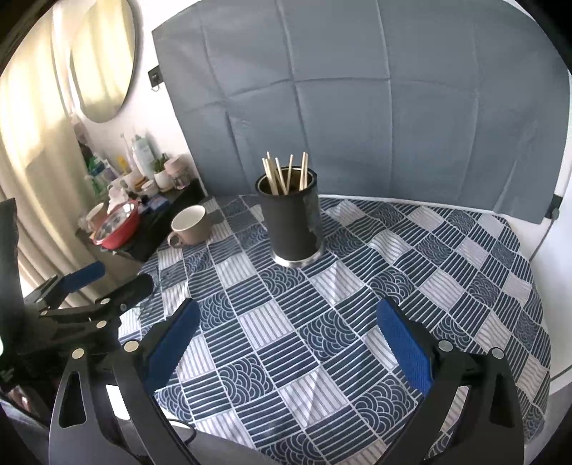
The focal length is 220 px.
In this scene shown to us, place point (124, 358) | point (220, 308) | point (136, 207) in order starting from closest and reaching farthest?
1. point (124, 358)
2. point (220, 308)
3. point (136, 207)

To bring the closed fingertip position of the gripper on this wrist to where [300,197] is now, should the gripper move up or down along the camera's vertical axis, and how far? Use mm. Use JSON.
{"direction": "up", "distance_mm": 100}

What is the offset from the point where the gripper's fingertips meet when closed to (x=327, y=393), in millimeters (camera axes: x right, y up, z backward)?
(59, -184, -121)

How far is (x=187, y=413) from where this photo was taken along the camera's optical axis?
241 mm

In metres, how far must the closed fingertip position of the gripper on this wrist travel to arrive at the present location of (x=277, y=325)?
0.245

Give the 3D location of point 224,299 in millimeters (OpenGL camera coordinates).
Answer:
(-118, -120, -405)

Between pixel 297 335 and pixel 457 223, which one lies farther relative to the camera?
pixel 457 223

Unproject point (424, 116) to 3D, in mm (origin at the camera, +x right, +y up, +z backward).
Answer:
(296, 257, -347)

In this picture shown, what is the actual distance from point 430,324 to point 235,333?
13.13 inches

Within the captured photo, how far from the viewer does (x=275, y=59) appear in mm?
365

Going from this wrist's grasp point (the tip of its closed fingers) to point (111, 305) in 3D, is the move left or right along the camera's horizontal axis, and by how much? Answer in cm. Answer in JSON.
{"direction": "left", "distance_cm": 11.1}

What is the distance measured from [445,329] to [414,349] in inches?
12.26

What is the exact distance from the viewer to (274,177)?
0.403 m

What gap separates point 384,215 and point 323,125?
0.257 m

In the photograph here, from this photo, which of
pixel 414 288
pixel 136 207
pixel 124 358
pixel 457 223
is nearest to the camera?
pixel 124 358

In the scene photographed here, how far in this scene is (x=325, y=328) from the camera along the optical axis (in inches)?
12.95

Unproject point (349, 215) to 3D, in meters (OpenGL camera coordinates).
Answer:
(0.157, 0.054, -0.519)

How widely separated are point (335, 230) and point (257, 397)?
372 millimetres

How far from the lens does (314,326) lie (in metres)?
0.336

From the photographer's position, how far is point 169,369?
74mm

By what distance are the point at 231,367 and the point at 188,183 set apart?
58.5 centimetres

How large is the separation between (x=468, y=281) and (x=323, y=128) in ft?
1.493

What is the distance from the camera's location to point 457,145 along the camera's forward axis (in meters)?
0.353

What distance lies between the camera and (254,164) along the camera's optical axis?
0.587 metres

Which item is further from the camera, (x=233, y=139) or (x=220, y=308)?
(x=233, y=139)

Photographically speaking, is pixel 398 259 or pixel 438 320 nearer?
pixel 438 320

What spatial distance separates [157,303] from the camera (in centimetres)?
41.7
